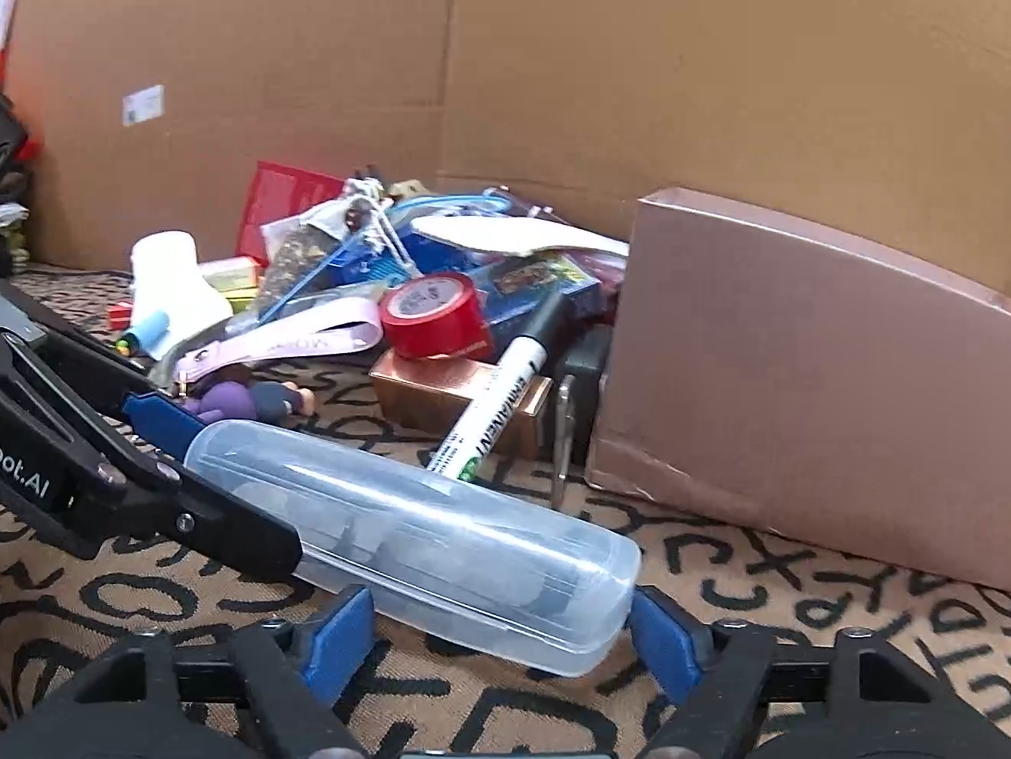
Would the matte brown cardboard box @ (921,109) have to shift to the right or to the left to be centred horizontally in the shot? left
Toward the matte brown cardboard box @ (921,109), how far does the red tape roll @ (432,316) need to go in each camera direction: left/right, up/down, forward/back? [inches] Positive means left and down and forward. [-14.0, -8.2, 1.7]
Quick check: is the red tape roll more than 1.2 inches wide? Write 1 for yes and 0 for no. 1
